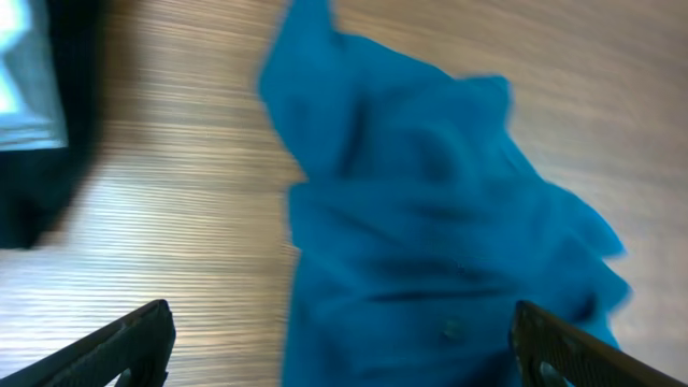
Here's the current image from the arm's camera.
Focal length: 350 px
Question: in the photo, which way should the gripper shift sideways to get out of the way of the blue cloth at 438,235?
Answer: left

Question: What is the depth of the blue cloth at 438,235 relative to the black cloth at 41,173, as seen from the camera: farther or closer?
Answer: farther

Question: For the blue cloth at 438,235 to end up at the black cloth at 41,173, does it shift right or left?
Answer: left

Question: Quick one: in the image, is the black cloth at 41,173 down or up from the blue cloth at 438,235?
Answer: up

